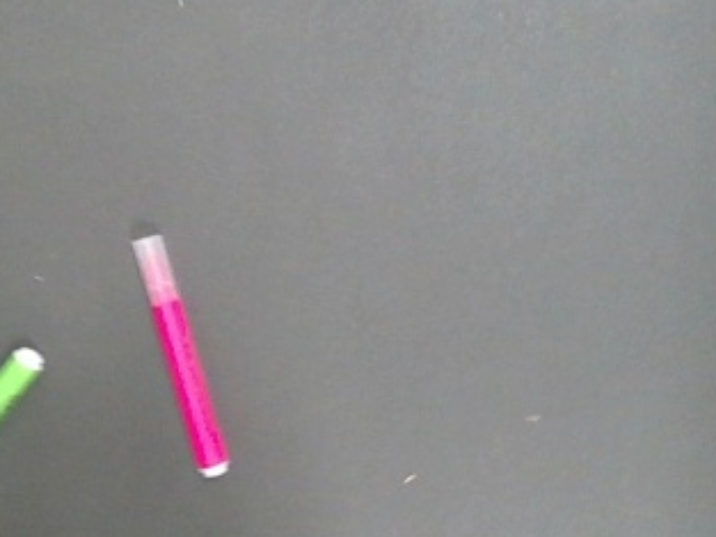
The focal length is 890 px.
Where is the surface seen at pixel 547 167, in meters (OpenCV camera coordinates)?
(0.091, -0.048, 0.467)

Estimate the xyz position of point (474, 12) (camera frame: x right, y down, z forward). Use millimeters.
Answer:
(54, -122, 459)

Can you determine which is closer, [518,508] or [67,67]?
[67,67]

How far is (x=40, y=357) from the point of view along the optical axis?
46.0cm

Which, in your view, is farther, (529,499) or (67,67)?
(529,499)

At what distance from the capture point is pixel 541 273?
472mm

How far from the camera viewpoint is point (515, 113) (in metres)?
0.464

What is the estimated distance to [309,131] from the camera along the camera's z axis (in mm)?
460

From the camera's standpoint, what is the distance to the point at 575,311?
474mm

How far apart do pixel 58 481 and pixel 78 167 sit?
17.4 cm

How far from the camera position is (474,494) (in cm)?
48.1

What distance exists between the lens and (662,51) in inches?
18.27

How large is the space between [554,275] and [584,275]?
0.58 inches

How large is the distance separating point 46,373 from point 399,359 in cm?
19.1

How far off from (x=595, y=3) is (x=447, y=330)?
171mm

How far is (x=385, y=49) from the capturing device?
458mm

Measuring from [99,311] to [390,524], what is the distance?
196 millimetres

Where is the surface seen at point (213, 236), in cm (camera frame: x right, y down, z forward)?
(-7.6, -1.7, 46.3)

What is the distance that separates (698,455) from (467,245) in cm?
16.4

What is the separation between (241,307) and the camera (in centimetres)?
46.7

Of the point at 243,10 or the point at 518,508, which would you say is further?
the point at 518,508
